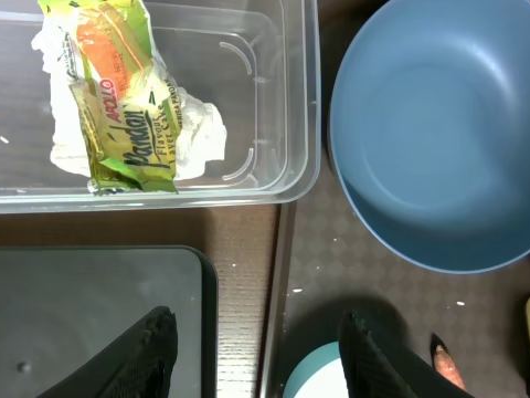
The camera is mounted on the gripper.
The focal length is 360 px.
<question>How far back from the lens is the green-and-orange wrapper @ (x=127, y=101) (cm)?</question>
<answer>20.5</answer>
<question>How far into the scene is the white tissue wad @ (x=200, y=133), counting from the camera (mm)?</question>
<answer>233</answer>
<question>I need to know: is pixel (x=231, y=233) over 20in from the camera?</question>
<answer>no</answer>
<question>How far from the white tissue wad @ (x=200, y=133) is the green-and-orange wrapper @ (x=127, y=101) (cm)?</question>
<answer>4.8</answer>
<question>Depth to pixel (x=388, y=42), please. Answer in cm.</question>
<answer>27.2</answer>
